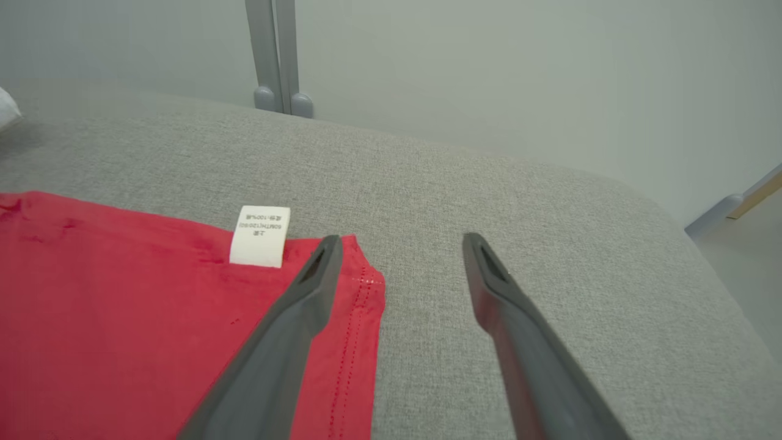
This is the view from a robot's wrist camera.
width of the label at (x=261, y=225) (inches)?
1.0
